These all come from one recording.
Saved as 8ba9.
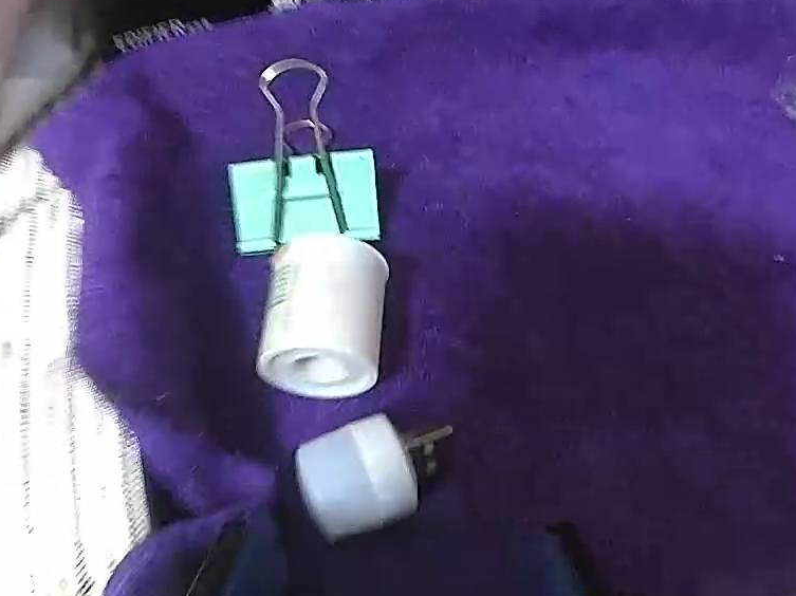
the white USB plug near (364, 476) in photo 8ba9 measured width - 24 mm
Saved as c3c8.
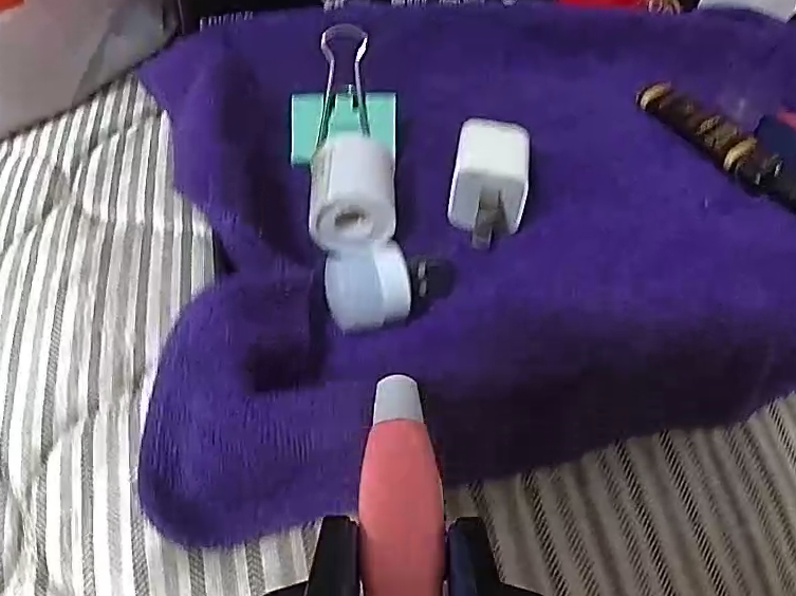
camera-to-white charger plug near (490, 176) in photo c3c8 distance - 210 mm
